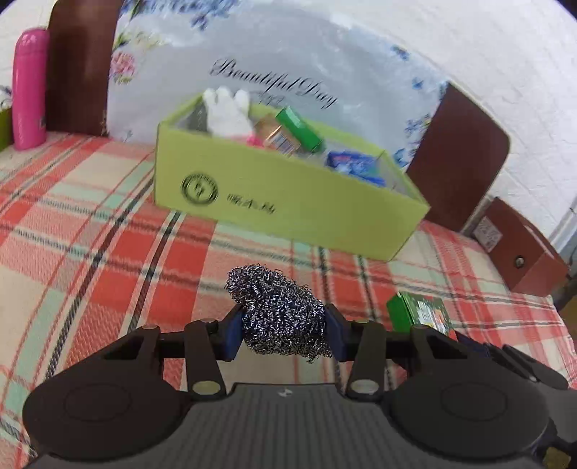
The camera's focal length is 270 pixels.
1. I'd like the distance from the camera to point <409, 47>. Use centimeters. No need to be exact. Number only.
27
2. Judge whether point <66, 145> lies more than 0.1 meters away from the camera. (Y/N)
Y
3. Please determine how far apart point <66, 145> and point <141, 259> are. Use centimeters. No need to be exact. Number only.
25
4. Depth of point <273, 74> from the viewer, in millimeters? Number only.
286
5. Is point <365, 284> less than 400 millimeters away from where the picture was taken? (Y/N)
Y
